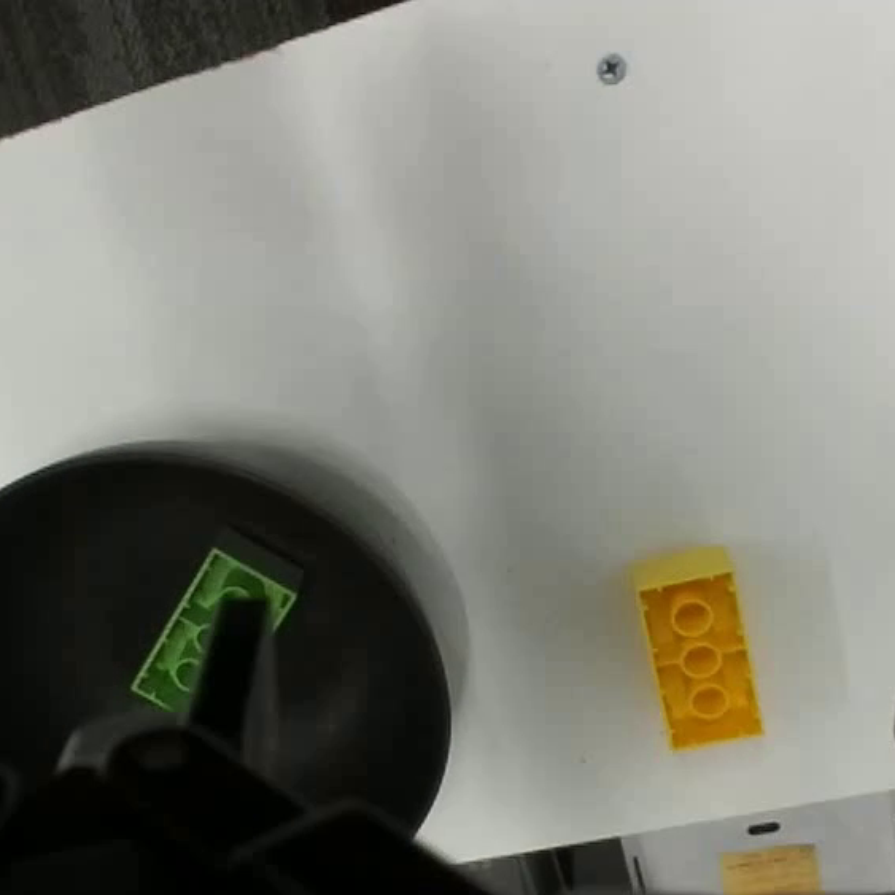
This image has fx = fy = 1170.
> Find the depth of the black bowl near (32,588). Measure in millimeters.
395 mm
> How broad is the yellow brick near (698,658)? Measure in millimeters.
33 mm
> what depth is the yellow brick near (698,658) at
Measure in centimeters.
39.4 cm
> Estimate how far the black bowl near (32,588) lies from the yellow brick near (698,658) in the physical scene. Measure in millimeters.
226 mm
